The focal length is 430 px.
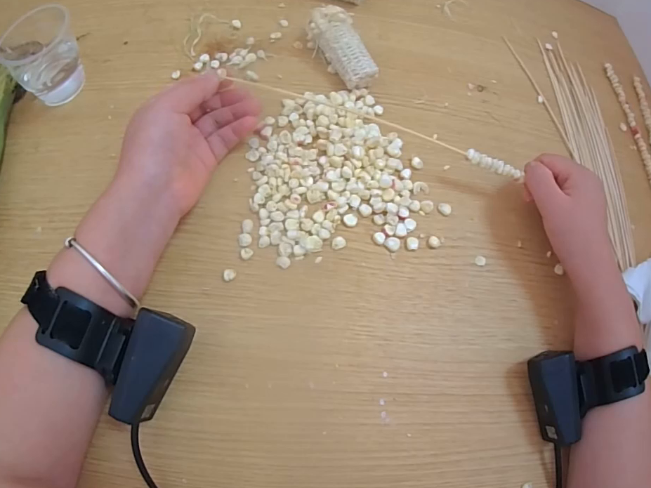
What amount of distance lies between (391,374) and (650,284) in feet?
0.91

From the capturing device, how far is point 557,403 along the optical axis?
25.9cm

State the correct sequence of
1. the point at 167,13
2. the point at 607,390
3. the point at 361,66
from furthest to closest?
1. the point at 167,13
2. the point at 361,66
3. the point at 607,390

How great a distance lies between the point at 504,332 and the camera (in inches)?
12.14

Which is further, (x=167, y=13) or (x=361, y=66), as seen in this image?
(x=167, y=13)

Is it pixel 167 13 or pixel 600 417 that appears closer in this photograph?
pixel 600 417

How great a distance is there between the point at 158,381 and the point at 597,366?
11.81 inches

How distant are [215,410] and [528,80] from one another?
42.7 cm

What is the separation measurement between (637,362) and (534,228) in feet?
0.47

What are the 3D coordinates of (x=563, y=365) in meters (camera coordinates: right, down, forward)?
(0.170, 0.082, 0.266)

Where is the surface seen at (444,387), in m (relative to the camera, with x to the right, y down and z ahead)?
(0.086, 0.100, 0.287)

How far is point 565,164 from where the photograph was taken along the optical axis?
0.29m

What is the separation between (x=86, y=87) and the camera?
33.2 cm

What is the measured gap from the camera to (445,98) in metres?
0.37

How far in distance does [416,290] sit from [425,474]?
133mm

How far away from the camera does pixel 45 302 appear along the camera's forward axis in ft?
0.69

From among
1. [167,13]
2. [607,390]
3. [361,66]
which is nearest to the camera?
[607,390]

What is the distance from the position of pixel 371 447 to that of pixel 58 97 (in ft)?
1.26

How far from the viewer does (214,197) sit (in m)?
0.31

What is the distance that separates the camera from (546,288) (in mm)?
325

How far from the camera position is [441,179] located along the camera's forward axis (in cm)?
33.9

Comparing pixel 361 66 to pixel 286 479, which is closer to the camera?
pixel 286 479

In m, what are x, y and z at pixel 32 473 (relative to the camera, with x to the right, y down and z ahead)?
(-0.169, 0.128, 0.181)
